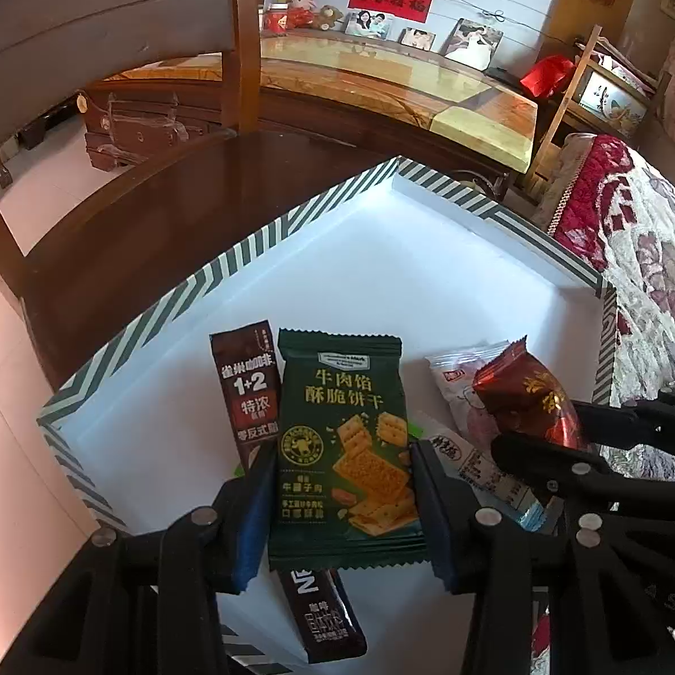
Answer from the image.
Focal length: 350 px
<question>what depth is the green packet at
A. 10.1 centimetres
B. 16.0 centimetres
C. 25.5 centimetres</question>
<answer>A</answer>
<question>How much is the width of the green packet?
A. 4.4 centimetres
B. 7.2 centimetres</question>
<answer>A</answer>
